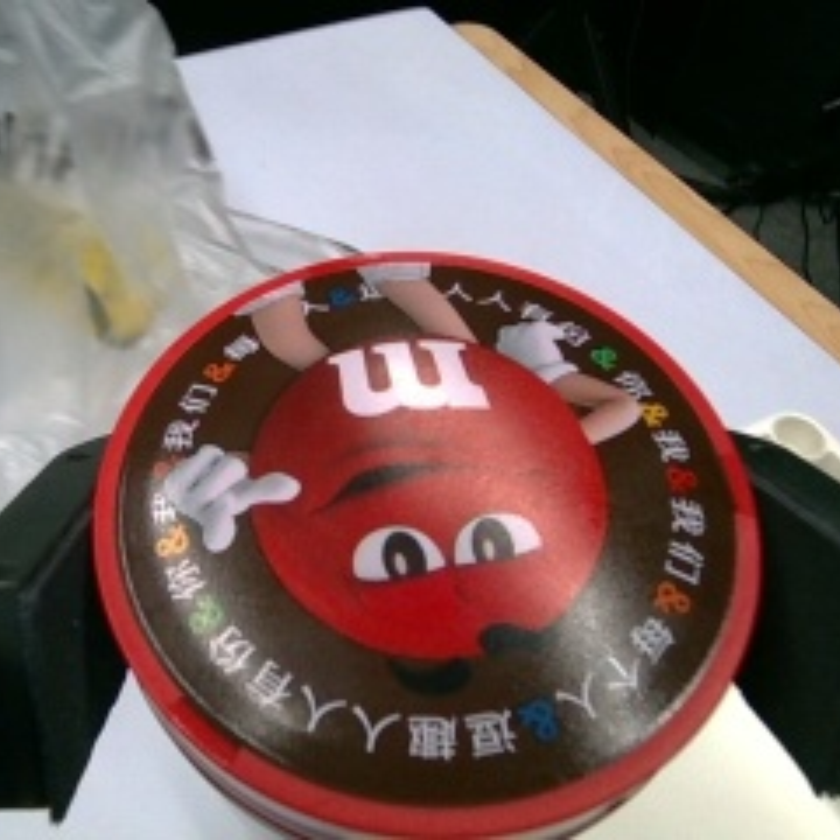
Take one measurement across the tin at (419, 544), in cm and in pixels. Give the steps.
Actual size ≈ 5.5 cm
Edge pixels: (99, 544), (754, 544)
Size in pixels = 754 - 99 = 655 px
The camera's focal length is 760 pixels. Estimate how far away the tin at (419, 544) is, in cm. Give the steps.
Depth = focal length × actual size / size in pixels = 760 × 5.5 / 655 = 6.4 cm
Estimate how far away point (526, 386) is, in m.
0.07
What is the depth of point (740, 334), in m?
0.38
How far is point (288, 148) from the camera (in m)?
0.46
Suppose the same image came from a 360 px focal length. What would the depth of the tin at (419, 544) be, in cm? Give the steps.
Depth = focal length × actual size / size in pixels = 360 × 5.5 / 655 = 3.0 cm
